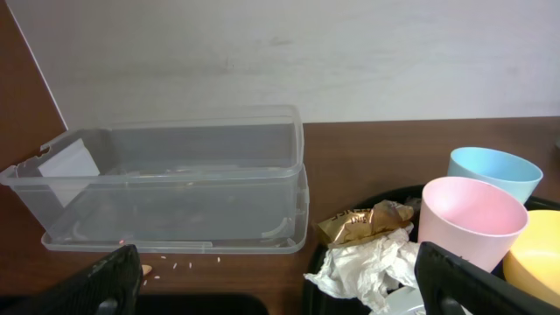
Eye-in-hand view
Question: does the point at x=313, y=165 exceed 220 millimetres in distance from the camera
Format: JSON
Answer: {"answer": true}

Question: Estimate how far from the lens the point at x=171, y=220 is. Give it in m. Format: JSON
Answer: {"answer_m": 0.321}

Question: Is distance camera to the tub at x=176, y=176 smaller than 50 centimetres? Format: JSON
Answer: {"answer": true}

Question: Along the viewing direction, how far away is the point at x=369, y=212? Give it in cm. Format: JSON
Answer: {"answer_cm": 28.8}

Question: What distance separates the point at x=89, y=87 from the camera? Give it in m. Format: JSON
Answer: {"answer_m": 0.611}

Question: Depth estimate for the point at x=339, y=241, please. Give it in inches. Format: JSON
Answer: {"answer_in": 10.7}

